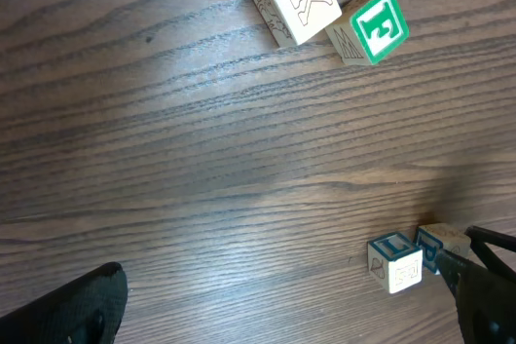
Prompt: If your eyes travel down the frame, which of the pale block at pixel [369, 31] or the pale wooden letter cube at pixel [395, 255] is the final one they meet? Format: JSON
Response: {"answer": "the pale wooden letter cube"}

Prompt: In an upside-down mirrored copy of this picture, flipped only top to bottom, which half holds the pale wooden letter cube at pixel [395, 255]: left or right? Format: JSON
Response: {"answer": "right"}

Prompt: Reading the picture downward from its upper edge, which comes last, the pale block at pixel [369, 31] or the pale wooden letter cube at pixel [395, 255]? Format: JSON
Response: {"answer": "the pale wooden letter cube"}

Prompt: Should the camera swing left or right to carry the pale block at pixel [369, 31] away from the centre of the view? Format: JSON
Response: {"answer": "left"}

